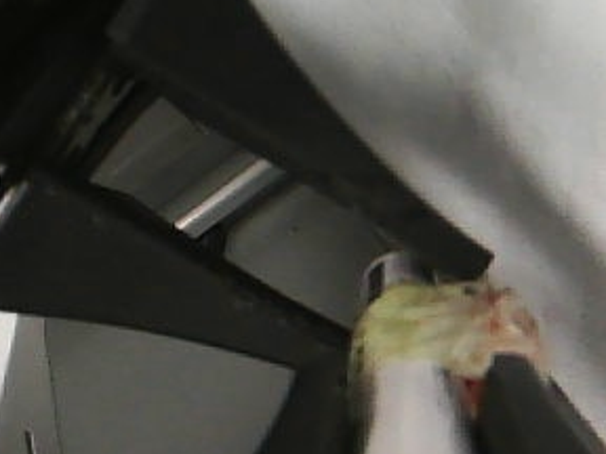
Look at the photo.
Point column 390, row 173 and the yellowish tape at column 438, row 324 sit about 49 millimeters from each other.
Going straight from point column 432, row 183 to point column 518, row 366 covers 212 millimeters.
For point column 390, row 173 versus the yellowish tape at column 438, row 324, closer to the camera is the yellowish tape at column 438, row 324.
From where the picture was taken, point column 400, row 358 is about 117 millimeters away.
